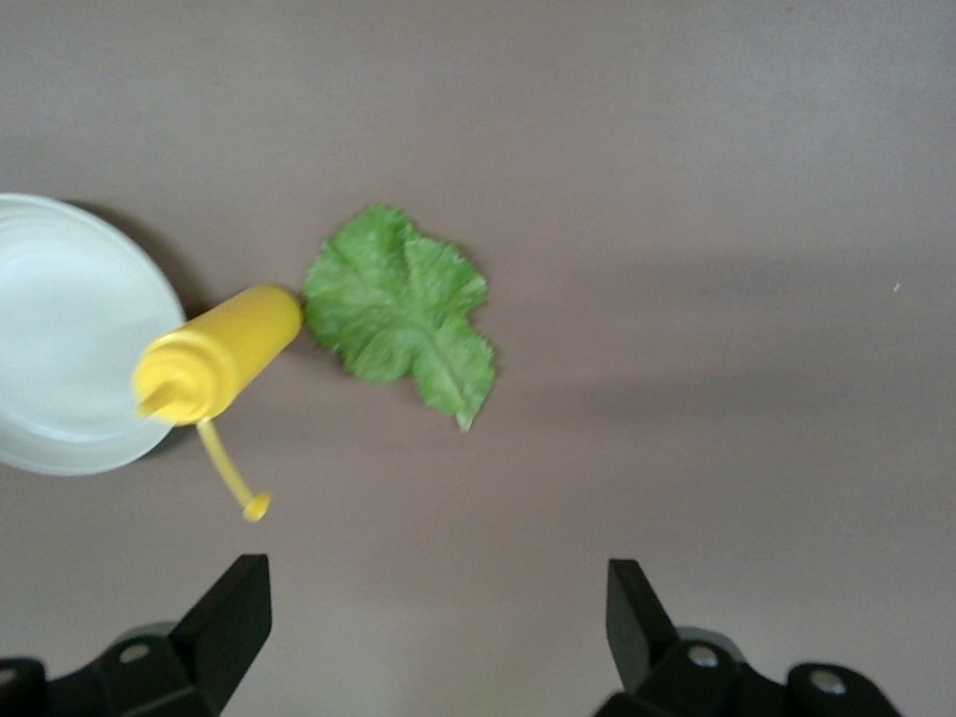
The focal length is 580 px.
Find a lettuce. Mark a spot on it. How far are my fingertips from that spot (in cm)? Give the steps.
Where the fingertips would meet: at (443, 571), depth: about 16.4 cm
Lettuce: at (401, 312), depth: about 40.5 cm
Ahead = object depth - fingertip depth = 40.5 - 16.4 = 24.1 cm
Right of the fingertips: about -4.5 cm
Down from the fingertips: about -9.3 cm
Total distance = sqrt(ahead^2 + right^2 + down^2) = sqrt(24.1^2 + (-4.5)^2 + (-9.3)^2) = 26.2 cm
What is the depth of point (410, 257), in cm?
38.6
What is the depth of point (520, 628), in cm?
51.3
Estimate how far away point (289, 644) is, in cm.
51.3
